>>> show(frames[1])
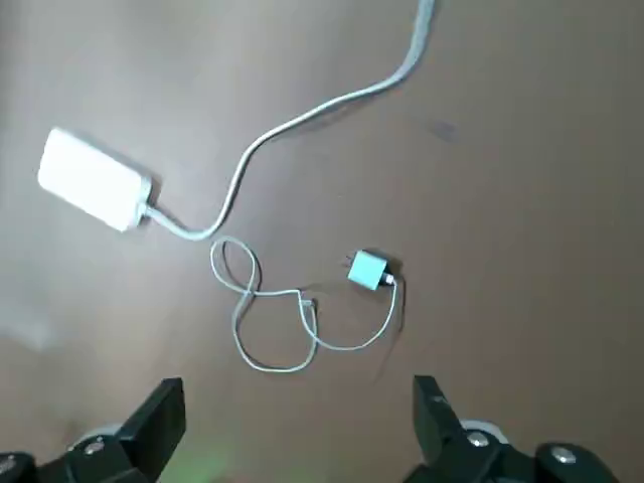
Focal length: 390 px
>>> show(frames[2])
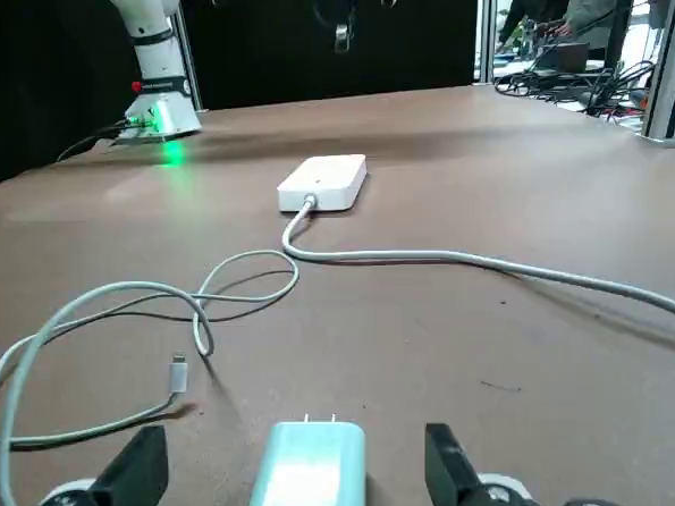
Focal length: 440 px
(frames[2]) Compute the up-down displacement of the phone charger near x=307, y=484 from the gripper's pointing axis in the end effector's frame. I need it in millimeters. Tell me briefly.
You need 23 mm down.

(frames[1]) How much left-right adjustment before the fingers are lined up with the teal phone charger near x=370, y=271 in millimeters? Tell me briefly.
Probably 71 mm to the right.

